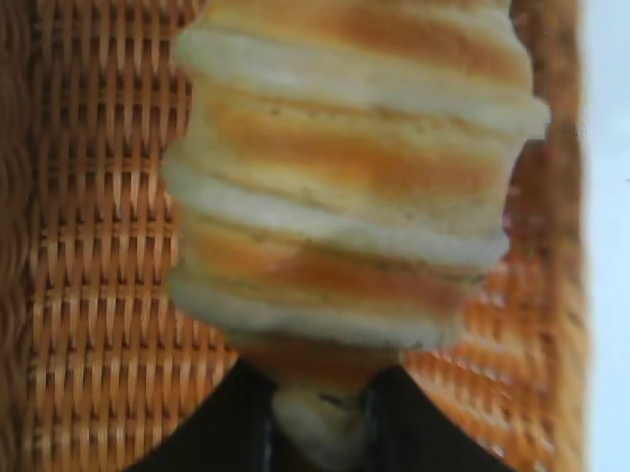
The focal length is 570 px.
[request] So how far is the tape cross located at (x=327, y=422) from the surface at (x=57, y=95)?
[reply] I can't tell, because I don't see any tape cross.
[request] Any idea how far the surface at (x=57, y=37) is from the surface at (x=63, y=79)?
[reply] Roughly 0.011 m in a straight line.
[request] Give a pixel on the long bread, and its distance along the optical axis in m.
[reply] (x=345, y=153), 0.088 m
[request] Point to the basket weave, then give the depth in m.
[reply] (x=87, y=298), 0.171 m
